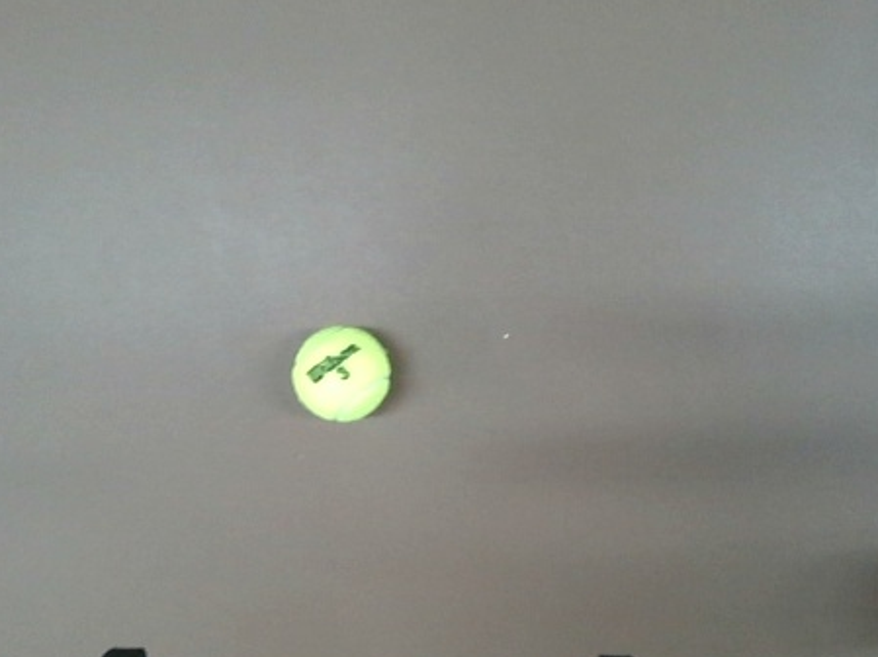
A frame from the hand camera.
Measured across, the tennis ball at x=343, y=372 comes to 6.8 centimeters.
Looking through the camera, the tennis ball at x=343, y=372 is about 51.9 centimeters away.
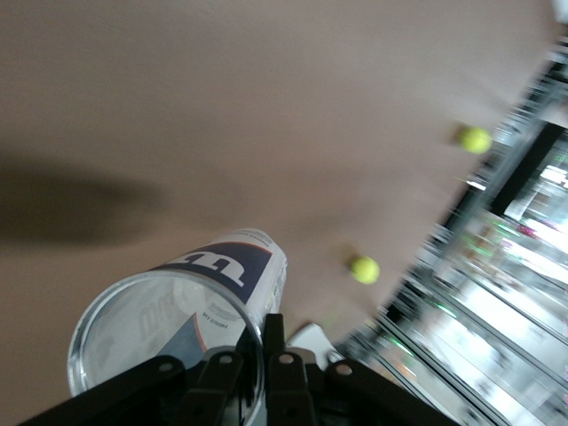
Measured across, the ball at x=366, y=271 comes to 7.3 centimeters.
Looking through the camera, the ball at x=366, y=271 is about 87.4 centimeters away.
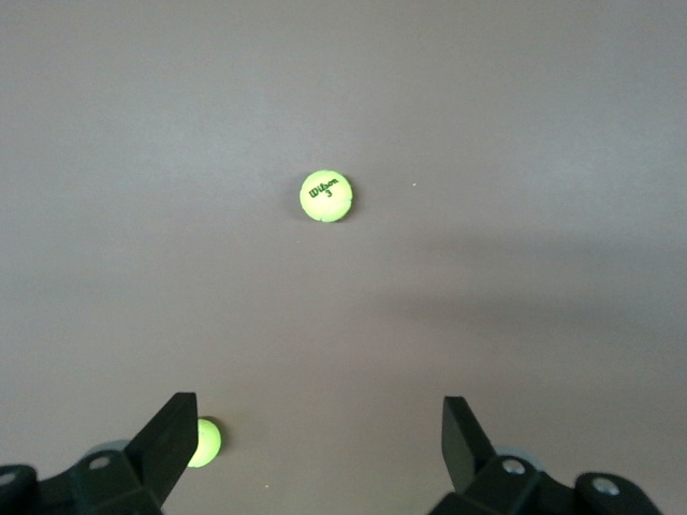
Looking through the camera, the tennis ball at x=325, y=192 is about 52.8 centimeters away.
